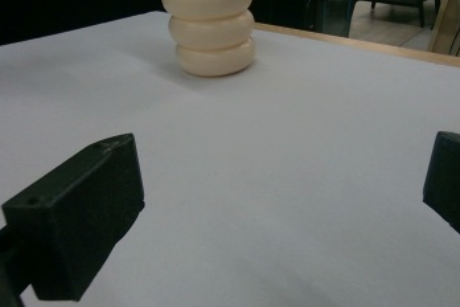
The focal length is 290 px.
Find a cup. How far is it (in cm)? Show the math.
Position in the image: (212, 36)
Opposite edges: (171, 33), (251, 33)
Size in pixels = 251 - 171 = 80 px
Real size ≈ 9.2 cm
Depth = focal length · real size / size in pixels = 290 · 9.2 / 80 = 33.4 cm
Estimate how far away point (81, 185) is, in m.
0.06
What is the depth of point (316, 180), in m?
0.20
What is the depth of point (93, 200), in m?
0.07
